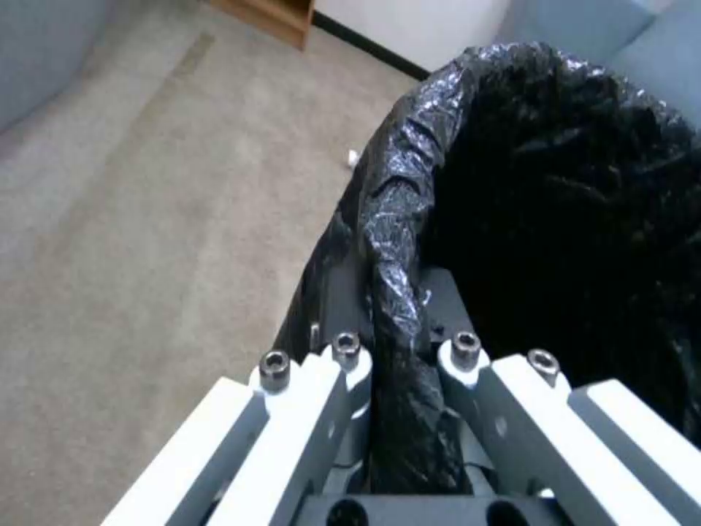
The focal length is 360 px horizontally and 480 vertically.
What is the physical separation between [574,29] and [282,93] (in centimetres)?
125.0

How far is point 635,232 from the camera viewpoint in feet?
0.666

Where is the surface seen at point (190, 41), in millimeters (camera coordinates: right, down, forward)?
(-471, -481, 1028)

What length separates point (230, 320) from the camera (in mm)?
551

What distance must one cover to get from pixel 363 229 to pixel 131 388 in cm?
44.9

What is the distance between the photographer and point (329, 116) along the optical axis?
111.3 centimetres

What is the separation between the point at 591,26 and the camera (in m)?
1.470

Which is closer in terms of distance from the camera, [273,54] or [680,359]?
[680,359]

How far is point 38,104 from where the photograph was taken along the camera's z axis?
637 mm

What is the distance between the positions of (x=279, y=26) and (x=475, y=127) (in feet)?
4.323

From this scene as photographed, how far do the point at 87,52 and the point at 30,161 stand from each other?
317mm

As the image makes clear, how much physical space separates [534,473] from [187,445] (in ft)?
0.217

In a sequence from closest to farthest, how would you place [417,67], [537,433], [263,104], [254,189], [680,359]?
[537,433], [680,359], [254,189], [263,104], [417,67]

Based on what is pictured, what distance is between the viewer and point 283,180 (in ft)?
2.688

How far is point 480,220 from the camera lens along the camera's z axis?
210 millimetres

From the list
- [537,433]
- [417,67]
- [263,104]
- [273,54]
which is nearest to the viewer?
[537,433]

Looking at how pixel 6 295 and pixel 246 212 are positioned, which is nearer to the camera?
pixel 6 295

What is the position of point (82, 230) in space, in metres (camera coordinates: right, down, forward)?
(-0.412, -0.036, 0.537)

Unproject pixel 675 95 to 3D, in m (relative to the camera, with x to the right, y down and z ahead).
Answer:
(1.075, -0.416, 1.189)

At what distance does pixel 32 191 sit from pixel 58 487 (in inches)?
14.46

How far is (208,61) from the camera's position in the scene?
39.41 inches

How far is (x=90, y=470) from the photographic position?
0.376 meters

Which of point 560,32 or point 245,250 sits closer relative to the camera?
point 245,250
